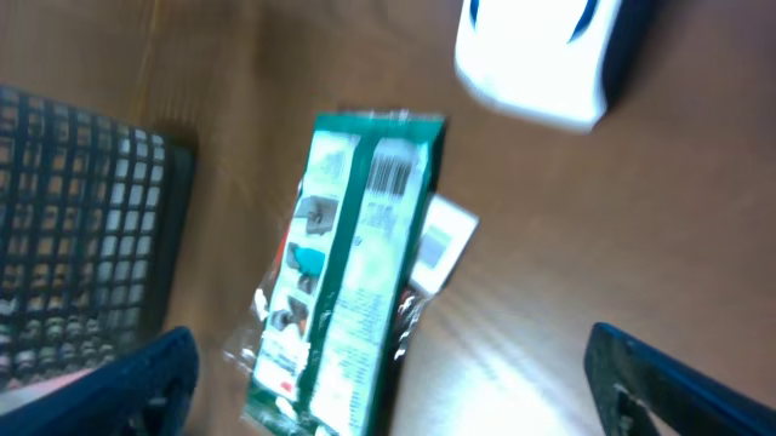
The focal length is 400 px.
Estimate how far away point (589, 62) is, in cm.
18.9
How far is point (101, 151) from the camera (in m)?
0.493
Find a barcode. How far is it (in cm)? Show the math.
Position in the image: (392, 168)
Opposite edges: (385, 192), (394, 157)
Apparent size = sqrt((394 - 385)^2 + (192 - 157)^2) = 36 px
Physical size ≈ 2.9 cm
Depth = focal length * physical size / apparent size = 400 * 2.9 / 36 = 32.2 cm
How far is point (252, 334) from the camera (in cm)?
45.4
